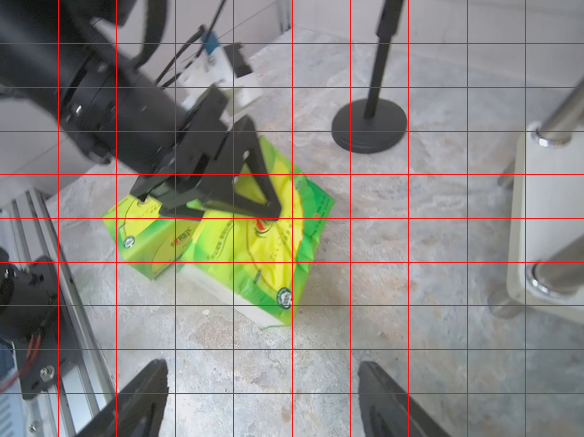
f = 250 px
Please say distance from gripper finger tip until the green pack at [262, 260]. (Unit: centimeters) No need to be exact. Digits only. 11
